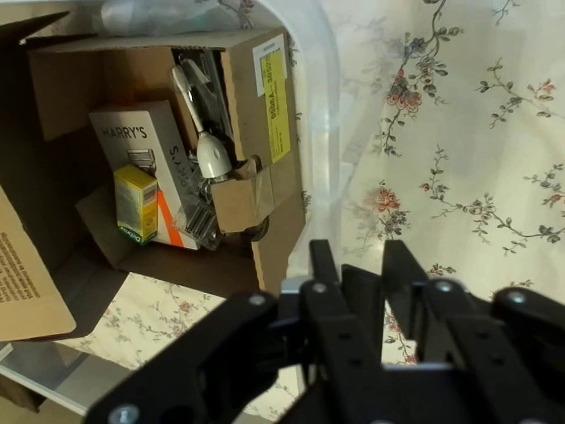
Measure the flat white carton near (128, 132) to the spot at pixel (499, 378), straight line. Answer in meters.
Around 0.509 m, point to point.
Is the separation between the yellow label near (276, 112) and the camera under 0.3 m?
no
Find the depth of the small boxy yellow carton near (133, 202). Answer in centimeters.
Its depth is about 54.1 cm.
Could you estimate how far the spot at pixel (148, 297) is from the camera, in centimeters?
73.3 cm.
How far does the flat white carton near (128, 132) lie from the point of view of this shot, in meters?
It's 0.519 m away.
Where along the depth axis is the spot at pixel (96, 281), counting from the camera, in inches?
Estimated at 22.3 in.
